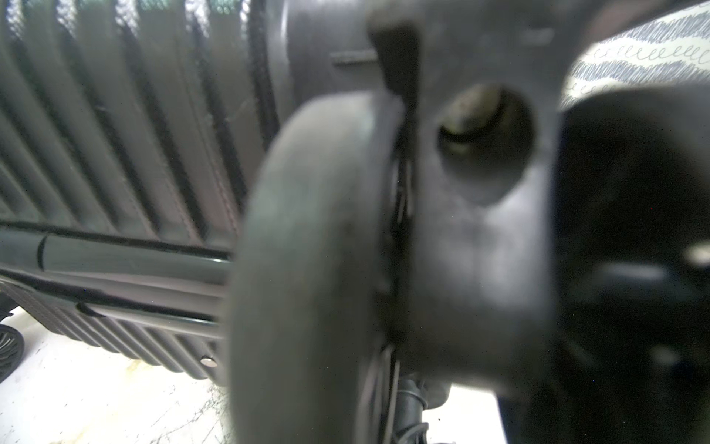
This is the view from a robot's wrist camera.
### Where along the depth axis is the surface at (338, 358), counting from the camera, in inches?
1.6 in

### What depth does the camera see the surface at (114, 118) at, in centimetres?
6.1 cm

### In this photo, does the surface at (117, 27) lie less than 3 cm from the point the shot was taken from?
no

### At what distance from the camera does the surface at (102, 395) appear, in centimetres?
18.9 cm

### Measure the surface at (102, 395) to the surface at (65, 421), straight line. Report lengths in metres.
0.020 m

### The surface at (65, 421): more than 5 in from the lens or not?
yes

